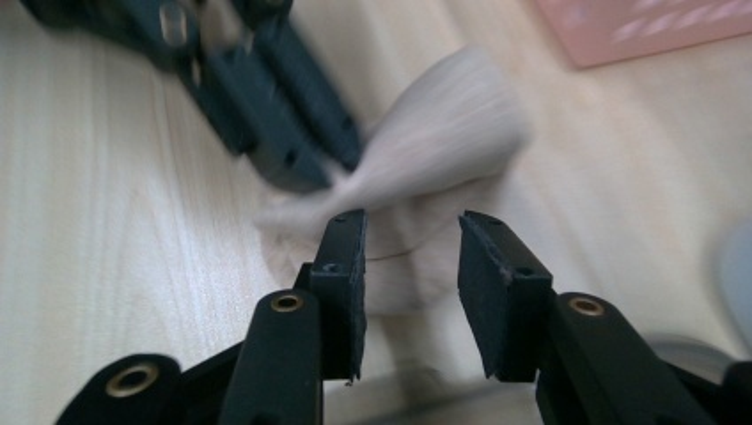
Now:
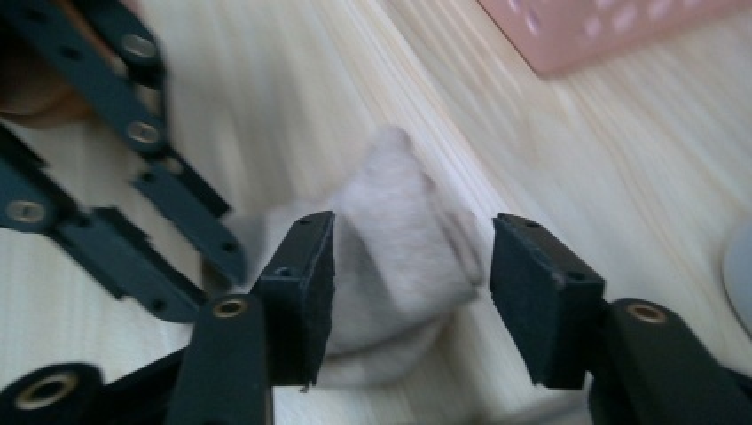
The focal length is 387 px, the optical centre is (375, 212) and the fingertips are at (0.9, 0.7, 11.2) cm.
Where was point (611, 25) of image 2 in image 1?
[646, 31]
